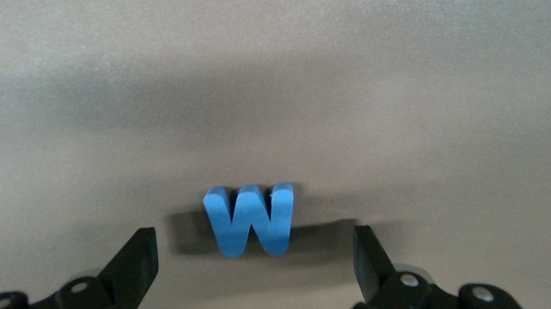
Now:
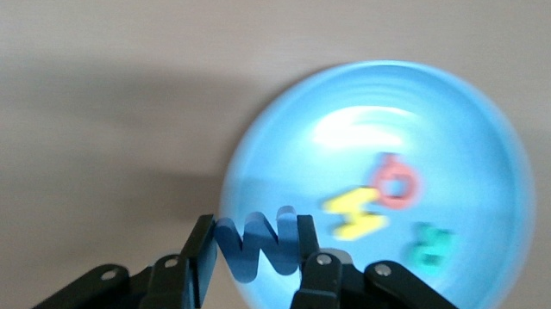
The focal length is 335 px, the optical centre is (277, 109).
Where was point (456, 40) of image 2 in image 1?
out of view
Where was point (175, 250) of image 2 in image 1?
on the gripper
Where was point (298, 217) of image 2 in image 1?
on the gripper
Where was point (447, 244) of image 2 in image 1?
out of view
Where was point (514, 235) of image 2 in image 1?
out of view
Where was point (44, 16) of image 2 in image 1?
out of view
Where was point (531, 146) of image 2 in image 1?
out of view
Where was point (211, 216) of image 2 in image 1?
on the gripper
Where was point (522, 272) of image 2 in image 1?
out of view
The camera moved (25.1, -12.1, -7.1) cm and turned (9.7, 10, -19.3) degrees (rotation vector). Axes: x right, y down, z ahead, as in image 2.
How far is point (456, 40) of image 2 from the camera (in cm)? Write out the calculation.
Same point in image 1: out of view, so can't triangulate
Depth by eye ≈ 23.8 cm
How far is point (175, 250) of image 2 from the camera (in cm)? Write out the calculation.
Same point in image 1: it moves with the camera, so can't triangulate
Depth by eye ≈ 22.6 cm
